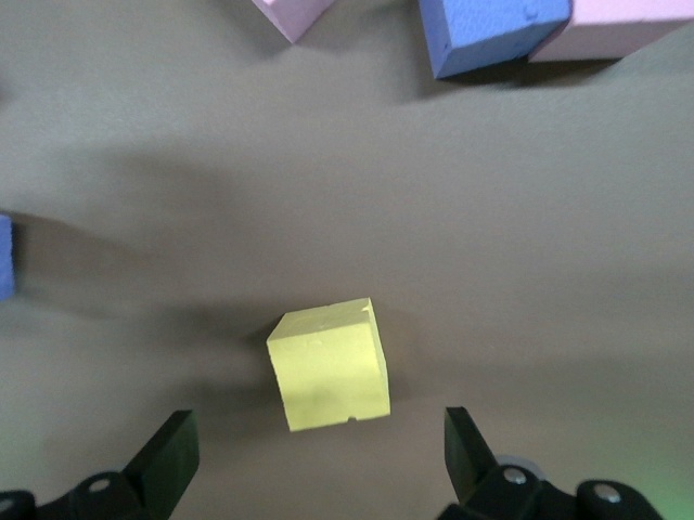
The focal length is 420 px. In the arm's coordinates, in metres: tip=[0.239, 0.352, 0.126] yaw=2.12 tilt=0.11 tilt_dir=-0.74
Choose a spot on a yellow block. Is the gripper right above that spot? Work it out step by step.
Yellow block: at (330, 363)
Where the gripper would land: (342, 348)
Error right in the image ≈ -0.007 m
Error up in the image ≈ -0.010 m
Image right, in the arm's axes = (cos(yaw), sin(yaw)) = (cos(2.12), sin(2.12)) = (-0.522, 0.853)
Image up, in the arm's axes = (-sin(yaw), cos(yaw)) = (-0.853, -0.522)
Move = error right × image right + error up × image up = -0.007 × (-0.522, 0.853) + (-0.010) × (-0.853, -0.522) = (0.012, -0.001) m
Goal = tip + move = (0.239, 0.352) + (0.012, -0.001) = (0.251, 0.351) m
Distance to move = √(0.012² + (-0.001)²) = 0.012 m
Lined up (within 0.02 m)? 0.012 < 0.02, so yes
